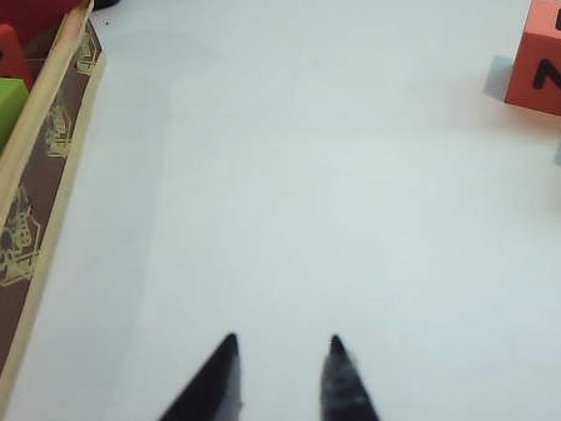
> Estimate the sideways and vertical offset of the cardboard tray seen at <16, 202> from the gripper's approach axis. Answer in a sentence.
It's 0.115 metres left and 0.051 metres down in the gripper's frame.
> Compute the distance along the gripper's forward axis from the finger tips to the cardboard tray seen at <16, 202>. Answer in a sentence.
It's 0.112 metres.
